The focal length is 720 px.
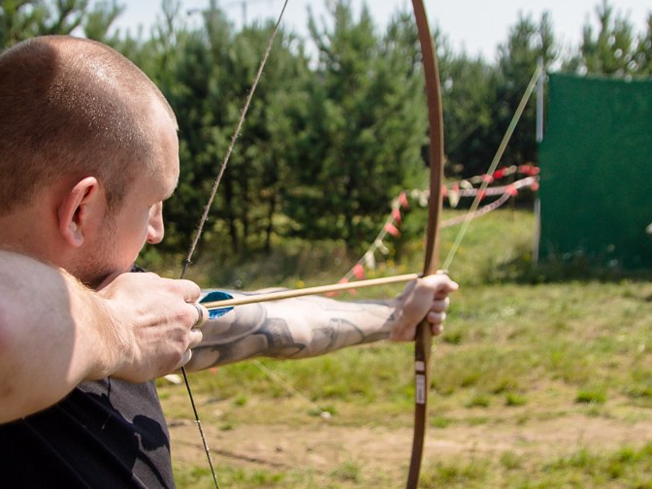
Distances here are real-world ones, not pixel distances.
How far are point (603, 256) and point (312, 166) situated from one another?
322cm

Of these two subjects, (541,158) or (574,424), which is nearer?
(574,424)

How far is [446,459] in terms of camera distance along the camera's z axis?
327 centimetres

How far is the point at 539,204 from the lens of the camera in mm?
8000

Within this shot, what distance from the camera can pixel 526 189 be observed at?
48.0ft

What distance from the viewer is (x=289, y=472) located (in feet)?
10.6

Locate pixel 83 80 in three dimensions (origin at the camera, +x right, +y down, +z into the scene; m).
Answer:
(-0.28, -0.19, 0.83)

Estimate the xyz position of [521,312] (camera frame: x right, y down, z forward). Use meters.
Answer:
(1.57, 0.55, 5.93)

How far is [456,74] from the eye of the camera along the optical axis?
1678 cm

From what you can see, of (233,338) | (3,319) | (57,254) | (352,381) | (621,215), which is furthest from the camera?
(621,215)

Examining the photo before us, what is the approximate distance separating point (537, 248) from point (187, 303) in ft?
24.3

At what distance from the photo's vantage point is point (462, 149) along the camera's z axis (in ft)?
51.8

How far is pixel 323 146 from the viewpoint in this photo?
26.1 ft

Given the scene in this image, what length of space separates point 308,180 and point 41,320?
7468mm

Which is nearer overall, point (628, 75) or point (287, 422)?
point (287, 422)

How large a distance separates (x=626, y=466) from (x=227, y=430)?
6.35ft

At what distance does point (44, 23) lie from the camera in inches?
296

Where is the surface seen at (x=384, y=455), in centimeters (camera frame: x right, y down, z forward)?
(27, 100, 344)

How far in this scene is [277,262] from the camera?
7892 millimetres

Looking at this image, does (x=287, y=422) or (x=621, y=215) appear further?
(x=621, y=215)

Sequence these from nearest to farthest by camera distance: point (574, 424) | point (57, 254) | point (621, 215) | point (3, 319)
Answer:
1. point (3, 319)
2. point (57, 254)
3. point (574, 424)
4. point (621, 215)

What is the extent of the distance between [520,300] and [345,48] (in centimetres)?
355

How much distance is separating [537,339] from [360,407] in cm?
164
